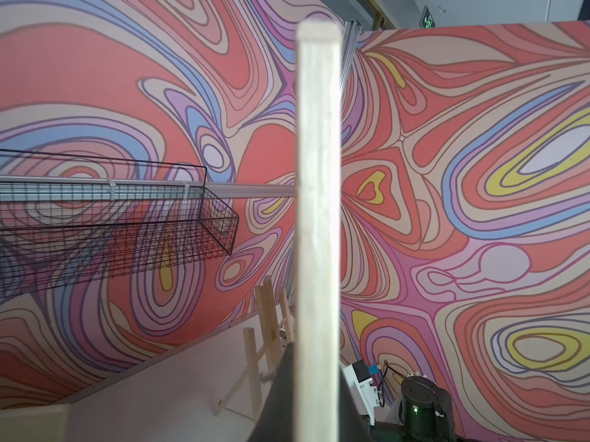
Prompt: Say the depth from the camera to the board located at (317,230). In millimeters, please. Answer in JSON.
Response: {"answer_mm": 53}

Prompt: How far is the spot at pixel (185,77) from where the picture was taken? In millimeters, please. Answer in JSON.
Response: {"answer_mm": 531}

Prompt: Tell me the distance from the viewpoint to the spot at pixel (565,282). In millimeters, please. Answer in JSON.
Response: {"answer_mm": 471}

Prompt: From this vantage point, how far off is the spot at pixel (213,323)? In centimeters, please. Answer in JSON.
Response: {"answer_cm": 83.6}

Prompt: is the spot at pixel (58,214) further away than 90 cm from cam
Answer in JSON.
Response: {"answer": false}

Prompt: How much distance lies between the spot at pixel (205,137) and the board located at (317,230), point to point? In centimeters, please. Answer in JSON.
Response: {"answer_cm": 62.1}

